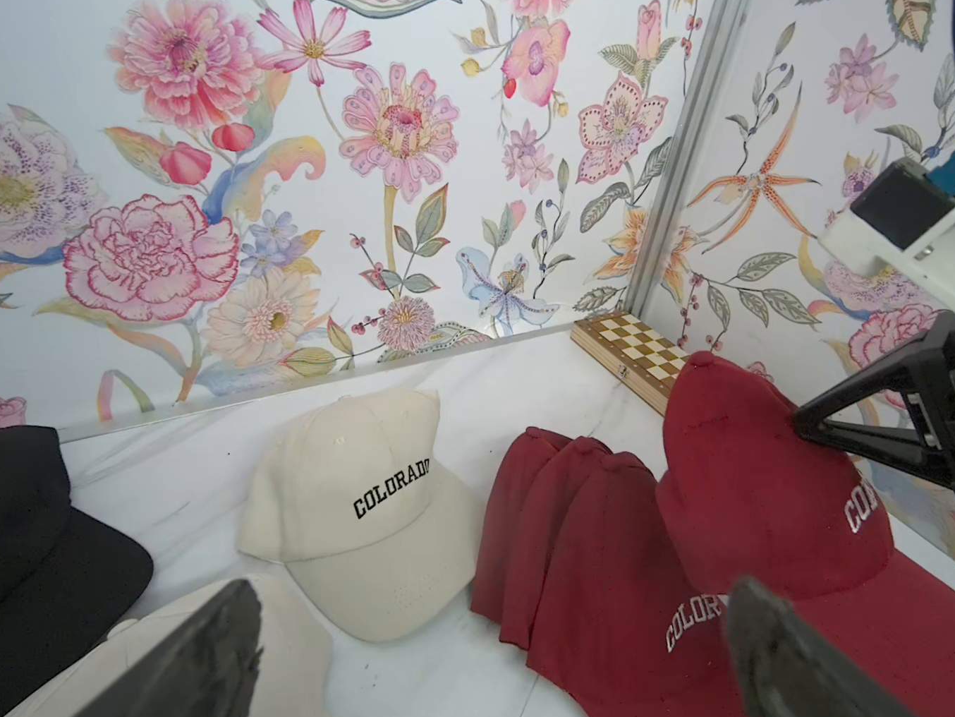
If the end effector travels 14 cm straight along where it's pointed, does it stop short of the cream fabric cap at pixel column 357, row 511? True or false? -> True
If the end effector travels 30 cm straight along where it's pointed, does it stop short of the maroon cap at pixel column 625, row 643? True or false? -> False
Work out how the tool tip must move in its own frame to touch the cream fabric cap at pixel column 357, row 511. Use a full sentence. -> The hand-frame displacement from the fingertips to the cream fabric cap at pixel column 357, row 511 is 120 mm to the left, 226 mm down and 244 mm forward.
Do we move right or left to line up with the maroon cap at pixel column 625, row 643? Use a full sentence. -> The maroon cap at pixel column 625, row 643 lies to the gripper's right.
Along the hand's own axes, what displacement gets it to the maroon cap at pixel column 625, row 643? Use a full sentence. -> The fingertips will meet the maroon cap at pixel column 625, row 643 after a gripper-frame move of 94 mm to the right, 252 mm down and 151 mm forward.
